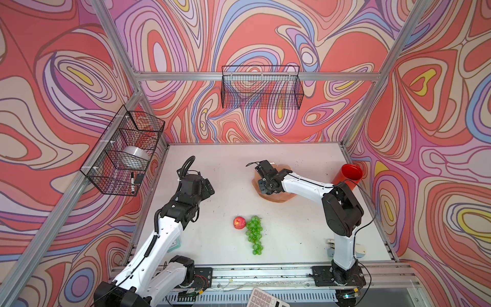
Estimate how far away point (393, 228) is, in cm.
86.4
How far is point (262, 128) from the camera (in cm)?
119.8
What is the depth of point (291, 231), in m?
0.875
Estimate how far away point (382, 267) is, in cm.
79.0
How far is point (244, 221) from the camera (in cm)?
86.5
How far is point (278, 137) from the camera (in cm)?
125.1
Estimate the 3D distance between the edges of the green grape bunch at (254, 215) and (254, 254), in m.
0.159
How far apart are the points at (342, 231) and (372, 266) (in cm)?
45.6
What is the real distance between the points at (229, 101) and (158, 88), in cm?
37.6
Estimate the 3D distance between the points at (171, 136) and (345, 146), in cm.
117.5
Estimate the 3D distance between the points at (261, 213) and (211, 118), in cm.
62.6
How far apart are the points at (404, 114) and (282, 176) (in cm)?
61.1
